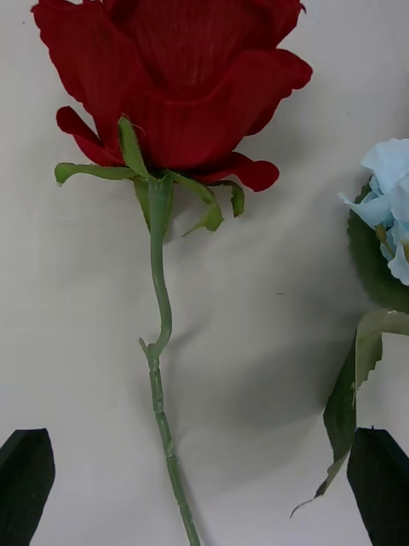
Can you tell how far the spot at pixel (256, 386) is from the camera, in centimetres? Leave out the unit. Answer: 18.5
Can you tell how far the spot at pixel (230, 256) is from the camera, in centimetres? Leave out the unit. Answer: 16.8
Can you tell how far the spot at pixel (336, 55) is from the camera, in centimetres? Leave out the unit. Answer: 15.3
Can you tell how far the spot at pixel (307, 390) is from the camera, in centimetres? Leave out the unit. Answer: 18.9
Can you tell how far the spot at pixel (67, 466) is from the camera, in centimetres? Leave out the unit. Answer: 18.4
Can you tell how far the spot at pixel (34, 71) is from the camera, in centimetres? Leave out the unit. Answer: 14.3
